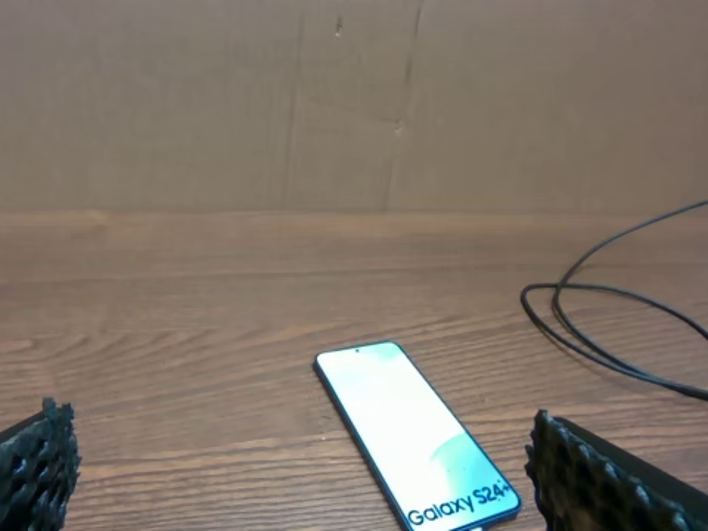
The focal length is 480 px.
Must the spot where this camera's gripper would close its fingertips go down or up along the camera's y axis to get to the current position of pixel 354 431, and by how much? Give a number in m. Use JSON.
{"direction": "down", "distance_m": 0.076}

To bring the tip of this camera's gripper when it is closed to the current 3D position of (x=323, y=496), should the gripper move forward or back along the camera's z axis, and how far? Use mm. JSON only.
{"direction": "forward", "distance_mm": 184}

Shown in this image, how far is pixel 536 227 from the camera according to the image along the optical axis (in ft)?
2.34

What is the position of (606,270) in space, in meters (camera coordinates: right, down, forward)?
(0.308, 0.007, 0.619)

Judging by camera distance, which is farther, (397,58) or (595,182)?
(595,182)

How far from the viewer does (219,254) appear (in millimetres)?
508

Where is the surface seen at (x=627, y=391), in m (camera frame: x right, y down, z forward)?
(0.223, 0.104, 0.414)

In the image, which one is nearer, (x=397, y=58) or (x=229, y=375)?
(x=229, y=375)

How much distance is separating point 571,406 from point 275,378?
0.752ft

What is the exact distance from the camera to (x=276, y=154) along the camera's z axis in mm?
605

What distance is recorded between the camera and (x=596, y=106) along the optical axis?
72.4cm

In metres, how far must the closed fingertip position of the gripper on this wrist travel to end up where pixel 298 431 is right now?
0.24

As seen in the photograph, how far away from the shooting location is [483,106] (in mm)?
666

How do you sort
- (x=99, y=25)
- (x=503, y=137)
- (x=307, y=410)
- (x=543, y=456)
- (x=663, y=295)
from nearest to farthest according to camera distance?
(x=543, y=456), (x=307, y=410), (x=99, y=25), (x=663, y=295), (x=503, y=137)

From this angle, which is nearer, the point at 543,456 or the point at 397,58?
the point at 543,456

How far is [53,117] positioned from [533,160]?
0.64 m

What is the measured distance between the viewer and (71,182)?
1.770 feet

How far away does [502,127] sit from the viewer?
0.69 meters

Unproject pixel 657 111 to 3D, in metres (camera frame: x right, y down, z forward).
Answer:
(0.453, -0.232, 0.763)

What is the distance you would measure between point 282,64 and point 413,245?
0.27 meters

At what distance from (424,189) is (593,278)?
245 millimetres

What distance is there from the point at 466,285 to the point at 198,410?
31.9 cm

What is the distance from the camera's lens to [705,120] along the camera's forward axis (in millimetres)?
802

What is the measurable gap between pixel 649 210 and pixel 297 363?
0.75 metres

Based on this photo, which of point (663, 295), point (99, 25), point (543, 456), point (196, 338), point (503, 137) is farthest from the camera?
point (503, 137)

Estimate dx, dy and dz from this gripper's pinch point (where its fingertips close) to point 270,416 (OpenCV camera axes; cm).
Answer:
(-4.7, 6.9, 22.9)

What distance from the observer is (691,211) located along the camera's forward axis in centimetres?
88.6
